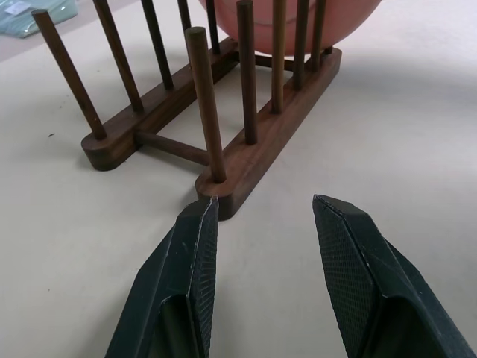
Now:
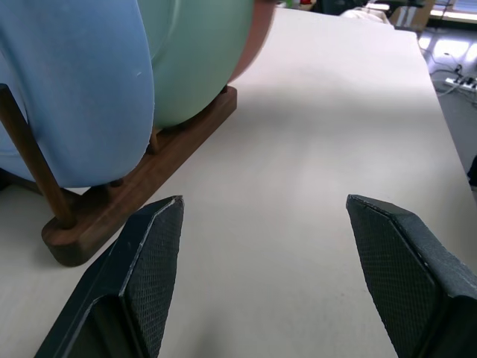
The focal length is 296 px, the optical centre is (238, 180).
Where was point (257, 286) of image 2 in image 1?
hidden
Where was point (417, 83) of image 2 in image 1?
out of view
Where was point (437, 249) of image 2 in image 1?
on the gripper
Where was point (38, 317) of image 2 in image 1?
hidden
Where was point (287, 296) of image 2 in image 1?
[411, 257]
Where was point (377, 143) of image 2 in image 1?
out of view
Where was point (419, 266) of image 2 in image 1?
on the gripper
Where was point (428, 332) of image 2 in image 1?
on the gripper
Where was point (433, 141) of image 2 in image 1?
out of view
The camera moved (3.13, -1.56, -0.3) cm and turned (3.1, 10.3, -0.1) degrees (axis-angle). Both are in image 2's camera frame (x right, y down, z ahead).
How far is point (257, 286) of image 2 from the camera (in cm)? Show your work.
Same point in image 1: hidden, so can't triangulate
Depth ≈ 15.7 cm
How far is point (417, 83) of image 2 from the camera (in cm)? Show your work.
Same point in image 1: out of view, so can't triangulate
Depth ≈ 37.2 cm
